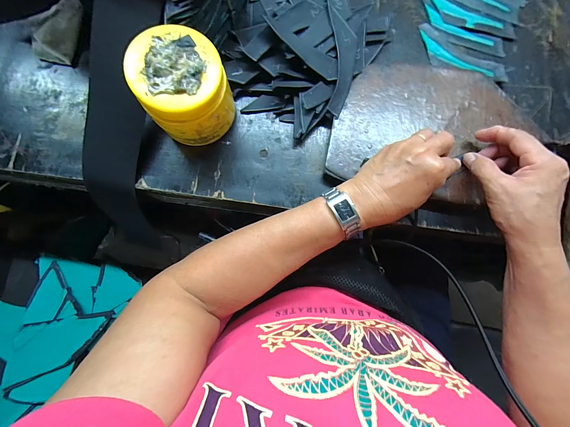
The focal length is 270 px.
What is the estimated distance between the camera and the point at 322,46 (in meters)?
0.333

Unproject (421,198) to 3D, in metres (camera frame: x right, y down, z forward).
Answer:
(0.134, -0.015, 0.268)

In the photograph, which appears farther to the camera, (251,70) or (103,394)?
(251,70)

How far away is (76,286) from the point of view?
1.685 feet

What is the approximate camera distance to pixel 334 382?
17.9cm

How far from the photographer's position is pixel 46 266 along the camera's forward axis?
1.717ft

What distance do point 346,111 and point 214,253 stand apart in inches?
9.26

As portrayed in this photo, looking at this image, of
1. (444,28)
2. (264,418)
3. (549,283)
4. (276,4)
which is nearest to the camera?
(264,418)

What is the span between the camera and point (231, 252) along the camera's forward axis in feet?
0.881

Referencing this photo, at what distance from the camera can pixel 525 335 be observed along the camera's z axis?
0.875ft

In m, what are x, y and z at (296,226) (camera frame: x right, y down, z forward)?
(0.012, 0.013, 0.275)

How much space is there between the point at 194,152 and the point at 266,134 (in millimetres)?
97

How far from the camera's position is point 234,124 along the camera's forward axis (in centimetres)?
35.9

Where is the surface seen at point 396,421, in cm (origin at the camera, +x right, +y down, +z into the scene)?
(6.7, 12.5, 16.4)

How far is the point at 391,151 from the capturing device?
281mm

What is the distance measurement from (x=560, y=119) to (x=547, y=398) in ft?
1.114

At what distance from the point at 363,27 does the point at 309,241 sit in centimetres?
28.1

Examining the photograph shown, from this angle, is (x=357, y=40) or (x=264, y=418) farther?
(x=357, y=40)

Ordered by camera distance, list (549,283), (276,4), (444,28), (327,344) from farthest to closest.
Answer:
(444,28), (276,4), (549,283), (327,344)

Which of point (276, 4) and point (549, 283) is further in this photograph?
point (276, 4)

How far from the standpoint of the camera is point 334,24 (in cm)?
33.3

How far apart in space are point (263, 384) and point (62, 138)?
39.0cm

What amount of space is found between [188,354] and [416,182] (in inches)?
9.79
